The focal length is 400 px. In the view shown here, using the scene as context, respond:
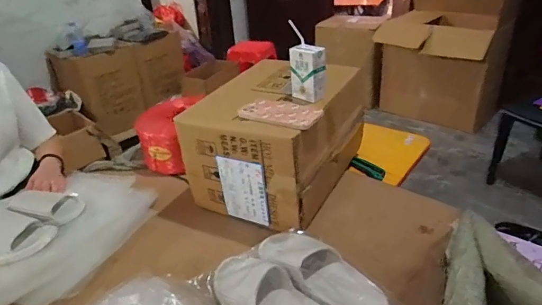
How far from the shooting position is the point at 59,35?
7.728ft

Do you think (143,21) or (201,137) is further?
(143,21)

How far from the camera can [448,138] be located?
206.3cm

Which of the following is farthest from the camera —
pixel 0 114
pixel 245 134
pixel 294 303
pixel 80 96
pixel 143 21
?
pixel 143 21

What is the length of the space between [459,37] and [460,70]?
163 mm

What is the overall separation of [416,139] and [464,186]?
32.22 inches

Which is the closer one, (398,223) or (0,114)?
(398,223)

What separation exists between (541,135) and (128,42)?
7.134 ft

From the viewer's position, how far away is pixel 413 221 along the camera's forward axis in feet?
2.66

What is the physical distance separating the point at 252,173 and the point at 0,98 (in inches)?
30.52

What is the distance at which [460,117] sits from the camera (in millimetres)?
2038

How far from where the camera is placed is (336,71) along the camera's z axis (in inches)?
37.89

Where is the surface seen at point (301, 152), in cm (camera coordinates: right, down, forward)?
(5.7, 0.0, 72.4)

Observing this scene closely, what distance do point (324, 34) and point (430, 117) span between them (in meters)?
0.79

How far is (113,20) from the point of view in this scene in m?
2.50

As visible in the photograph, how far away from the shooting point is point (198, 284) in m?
0.71

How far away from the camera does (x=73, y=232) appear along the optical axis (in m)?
0.84

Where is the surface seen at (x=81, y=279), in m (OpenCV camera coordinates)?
(-0.360, 0.240, 0.752)

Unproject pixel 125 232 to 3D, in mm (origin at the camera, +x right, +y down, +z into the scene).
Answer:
(-313, 171, 853)

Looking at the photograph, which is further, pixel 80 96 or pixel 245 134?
pixel 80 96

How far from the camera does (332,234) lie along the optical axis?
805 mm

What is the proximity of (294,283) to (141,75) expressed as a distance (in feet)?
6.56

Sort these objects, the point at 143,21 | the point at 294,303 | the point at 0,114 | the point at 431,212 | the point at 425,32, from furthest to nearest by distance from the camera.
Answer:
the point at 143,21
the point at 425,32
the point at 0,114
the point at 431,212
the point at 294,303
